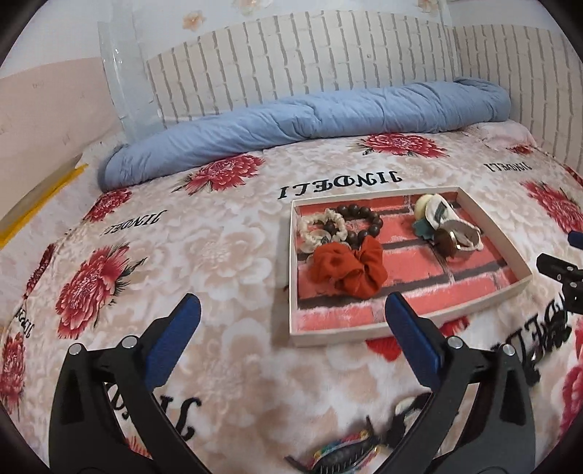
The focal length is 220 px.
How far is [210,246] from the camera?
0.369 m

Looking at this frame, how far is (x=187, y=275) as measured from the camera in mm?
320

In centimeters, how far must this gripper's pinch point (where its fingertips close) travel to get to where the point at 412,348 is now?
7.6

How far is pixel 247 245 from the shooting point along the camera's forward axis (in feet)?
1.176

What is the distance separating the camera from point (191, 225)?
43.7 cm

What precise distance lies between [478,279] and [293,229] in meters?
0.278

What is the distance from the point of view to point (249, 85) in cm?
96.5

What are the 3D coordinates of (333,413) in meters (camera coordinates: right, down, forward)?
(0.038, 0.163, 0.152)

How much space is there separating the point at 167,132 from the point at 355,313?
982 millimetres

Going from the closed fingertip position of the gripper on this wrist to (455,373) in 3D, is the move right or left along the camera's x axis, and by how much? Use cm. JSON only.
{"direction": "right", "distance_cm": 5.2}

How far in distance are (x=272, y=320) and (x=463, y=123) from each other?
996 millimetres

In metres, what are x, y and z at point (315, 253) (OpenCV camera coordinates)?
(0.027, 0.025, 0.260)

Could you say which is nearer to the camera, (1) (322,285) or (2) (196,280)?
(1) (322,285)

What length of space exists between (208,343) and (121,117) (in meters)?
1.350

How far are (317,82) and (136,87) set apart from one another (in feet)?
3.373

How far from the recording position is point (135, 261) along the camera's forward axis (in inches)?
14.54

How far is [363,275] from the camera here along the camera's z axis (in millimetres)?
241

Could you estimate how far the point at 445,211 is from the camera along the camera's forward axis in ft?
0.934

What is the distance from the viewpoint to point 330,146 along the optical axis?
26.75 inches

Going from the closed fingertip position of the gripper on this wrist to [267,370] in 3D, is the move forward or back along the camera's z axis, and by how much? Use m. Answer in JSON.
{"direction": "forward", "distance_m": 0.067}

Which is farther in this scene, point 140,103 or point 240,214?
point 140,103

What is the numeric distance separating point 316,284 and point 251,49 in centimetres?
115.8

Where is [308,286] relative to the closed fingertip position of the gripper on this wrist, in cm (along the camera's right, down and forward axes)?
(2.1, 3.2, 14.2)

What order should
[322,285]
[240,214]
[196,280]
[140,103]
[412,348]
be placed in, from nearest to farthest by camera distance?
1. [412,348]
2. [322,285]
3. [196,280]
4. [240,214]
5. [140,103]

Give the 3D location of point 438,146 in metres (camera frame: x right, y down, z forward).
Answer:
(0.480, -0.279, 0.581)

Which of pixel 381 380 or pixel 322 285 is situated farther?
pixel 322 285

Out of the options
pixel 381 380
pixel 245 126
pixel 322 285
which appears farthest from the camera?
pixel 245 126
